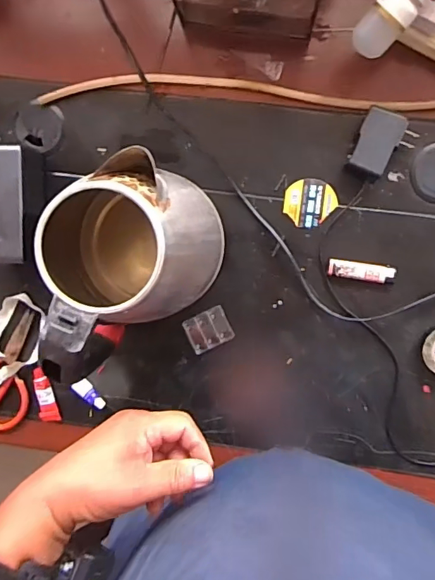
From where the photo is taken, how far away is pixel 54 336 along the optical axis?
1.134 ft

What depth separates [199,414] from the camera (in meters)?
0.573

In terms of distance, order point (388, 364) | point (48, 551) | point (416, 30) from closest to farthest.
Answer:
point (48, 551), point (416, 30), point (388, 364)

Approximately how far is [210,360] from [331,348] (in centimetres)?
14.4

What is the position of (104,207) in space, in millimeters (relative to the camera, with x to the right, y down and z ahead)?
(-122, -90, 502)

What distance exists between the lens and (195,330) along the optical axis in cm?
55.5

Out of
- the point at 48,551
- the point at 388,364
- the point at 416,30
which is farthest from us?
the point at 388,364

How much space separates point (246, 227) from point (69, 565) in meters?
0.363

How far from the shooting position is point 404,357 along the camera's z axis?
1.768 ft

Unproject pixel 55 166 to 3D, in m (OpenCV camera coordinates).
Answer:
(-0.192, -0.147, 0.552)

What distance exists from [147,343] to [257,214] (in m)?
0.203

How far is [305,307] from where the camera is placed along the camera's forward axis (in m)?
0.543

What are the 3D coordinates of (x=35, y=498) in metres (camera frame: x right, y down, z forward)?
(-0.134, 0.153, 0.351)

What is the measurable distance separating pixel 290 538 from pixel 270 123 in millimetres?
412

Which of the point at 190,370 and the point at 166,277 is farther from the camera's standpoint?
the point at 190,370

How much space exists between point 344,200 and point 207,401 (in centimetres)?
28.8

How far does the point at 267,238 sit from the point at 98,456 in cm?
29.7

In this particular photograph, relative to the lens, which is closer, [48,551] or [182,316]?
[48,551]

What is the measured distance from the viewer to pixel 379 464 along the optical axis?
556 millimetres

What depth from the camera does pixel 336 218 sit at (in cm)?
52.5

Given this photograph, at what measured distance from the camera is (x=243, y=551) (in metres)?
0.304

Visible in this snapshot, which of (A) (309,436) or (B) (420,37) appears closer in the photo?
(B) (420,37)

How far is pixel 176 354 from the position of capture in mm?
565
